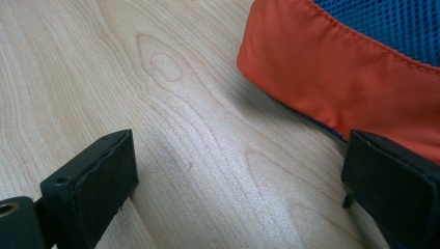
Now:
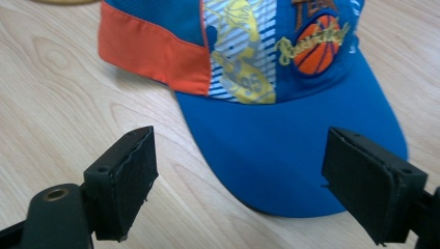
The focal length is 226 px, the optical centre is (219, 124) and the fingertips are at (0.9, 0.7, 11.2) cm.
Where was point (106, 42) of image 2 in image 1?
[263, 49]
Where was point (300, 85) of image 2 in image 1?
out of view
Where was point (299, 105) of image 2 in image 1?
out of view
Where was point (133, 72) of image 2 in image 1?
[286, 103]
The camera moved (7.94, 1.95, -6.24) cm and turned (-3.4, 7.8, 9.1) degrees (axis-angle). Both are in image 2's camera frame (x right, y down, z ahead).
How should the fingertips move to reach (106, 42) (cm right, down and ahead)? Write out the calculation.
Match in image 1: (263, 49)
Lens distortion: small
Corrected for the turn = (263, 49) rotated by (3.4, -7.8, -9.1) degrees = (219, 31)
Disparity in x = 219 - 106 = 113 px
Pixels from centre = 219 - 219 = 0 px
Depth = (focal length * move right - pixels from centre * move ahead) / disparity = (226 * 7.94 - 0 * (-6.24)) / 113 = (1794.44 - 0) / 113 = 1794.44 / 113 = 15.9 cm
Right of the camera = (x - centre x) * depth / focal length = (106 - 219) * 15.9 / 226 = -8.0 cm
Down from the camera = (y - centre y) * depth / focal length = (42 - 124) * 15.9 / 226 = -5.8 cm
From the fingertips = (right, down, depth) - fingertips = (-8.0, -5.8, 15.9) - (0.9, 0.7, 11.2) = (-8.9, -6.5, 4.7) cm
Between the fingers? no
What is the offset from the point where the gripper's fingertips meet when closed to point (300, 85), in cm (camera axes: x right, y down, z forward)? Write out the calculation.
Match in image 1: out of view, so can't triangulate
Depth ~ 13.2 cm
Right of the camera = (x - centre x) * depth / focal length = (300 - 219) * 13.2 / 226 = 4.7 cm
Down from the camera = (y - centre y) * depth / focal length = (85 - 124) * 13.2 / 226 = -2.3 cm
From the fingertips = (right, down, depth) - fingertips = (4.7, -2.3, 13.2) - (0.9, 0.7, 11.2) = (3.8, -3.0, 2.0) cm
Between the fingers? no
